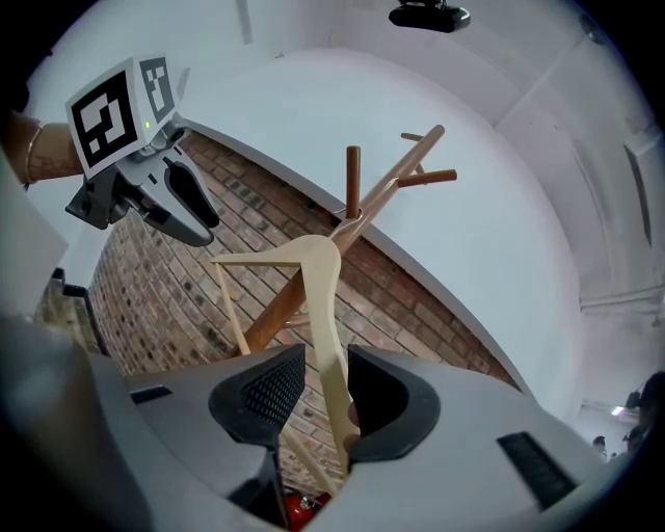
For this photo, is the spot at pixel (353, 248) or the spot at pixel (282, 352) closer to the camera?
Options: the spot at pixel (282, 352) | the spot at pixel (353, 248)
the spot at pixel (282, 352)
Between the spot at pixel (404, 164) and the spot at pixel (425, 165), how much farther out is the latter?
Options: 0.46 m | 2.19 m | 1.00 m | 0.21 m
0.21 m
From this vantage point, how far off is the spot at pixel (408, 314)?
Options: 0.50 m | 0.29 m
0.50 m
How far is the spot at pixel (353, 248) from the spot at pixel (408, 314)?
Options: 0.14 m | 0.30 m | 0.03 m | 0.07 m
0.30 m
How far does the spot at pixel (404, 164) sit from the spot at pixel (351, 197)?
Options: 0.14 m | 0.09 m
0.14 m
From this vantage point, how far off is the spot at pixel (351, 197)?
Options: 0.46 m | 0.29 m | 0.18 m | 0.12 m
0.18 m
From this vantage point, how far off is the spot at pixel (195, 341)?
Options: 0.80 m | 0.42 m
0.42 m
